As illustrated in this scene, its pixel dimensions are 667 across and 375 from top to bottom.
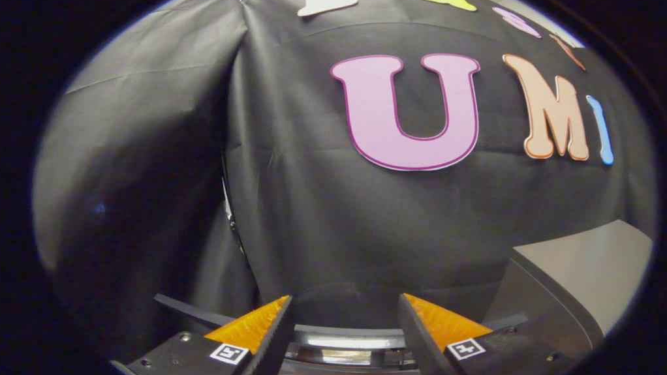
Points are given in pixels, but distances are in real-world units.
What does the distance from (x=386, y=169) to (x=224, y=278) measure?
1.247 feet

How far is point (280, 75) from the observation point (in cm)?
34.8

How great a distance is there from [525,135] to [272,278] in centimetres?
60.5

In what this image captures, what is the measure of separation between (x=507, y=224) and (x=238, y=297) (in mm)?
563

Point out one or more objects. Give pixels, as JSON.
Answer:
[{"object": "washing machine", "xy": [345, 360]}]

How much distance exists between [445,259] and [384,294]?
0.141 meters

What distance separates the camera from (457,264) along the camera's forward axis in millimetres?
331

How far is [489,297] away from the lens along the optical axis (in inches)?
12.27

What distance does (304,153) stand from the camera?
1.189ft

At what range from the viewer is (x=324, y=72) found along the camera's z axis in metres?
0.342

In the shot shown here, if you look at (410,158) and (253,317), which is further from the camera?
(410,158)

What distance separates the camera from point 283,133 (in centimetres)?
36.2

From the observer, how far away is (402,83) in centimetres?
32.2

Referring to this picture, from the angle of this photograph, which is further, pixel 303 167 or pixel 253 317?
pixel 303 167

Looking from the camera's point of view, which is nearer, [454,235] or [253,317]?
[253,317]

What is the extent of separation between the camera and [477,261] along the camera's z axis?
32.3 centimetres

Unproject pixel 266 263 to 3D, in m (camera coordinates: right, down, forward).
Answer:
(-0.132, 0.163, 0.375)

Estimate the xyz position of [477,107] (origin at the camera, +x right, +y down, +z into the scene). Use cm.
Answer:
(25.4, -18.0, 30.1)
